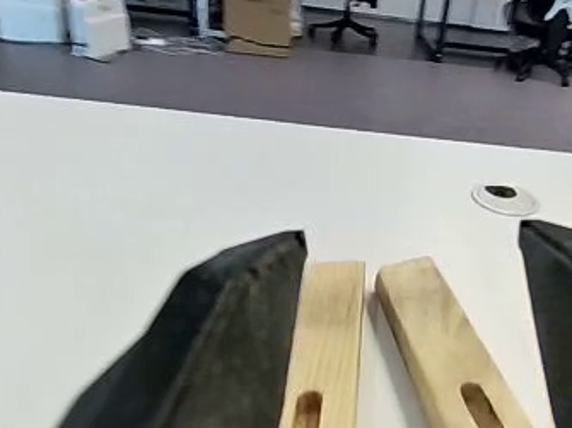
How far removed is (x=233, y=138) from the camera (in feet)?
1.656

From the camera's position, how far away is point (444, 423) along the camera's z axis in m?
0.196

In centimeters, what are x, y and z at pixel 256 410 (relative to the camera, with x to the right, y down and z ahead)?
(-0.4, 2.8, 7.6)

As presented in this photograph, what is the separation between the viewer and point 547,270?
77 mm

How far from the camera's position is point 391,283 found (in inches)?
10.76

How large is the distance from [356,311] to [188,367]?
0.655 feet

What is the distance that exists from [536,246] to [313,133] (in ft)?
1.478

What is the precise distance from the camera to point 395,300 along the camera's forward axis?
0.262 m

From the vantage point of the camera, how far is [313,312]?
0.842ft

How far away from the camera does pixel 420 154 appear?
49.5 centimetres

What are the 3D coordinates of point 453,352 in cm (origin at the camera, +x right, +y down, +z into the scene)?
(7.7, 6.4, 22.8)

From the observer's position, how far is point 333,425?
19.4cm

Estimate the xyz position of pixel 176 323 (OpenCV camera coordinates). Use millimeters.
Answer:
(-13, 14, 69)

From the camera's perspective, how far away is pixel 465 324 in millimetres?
242
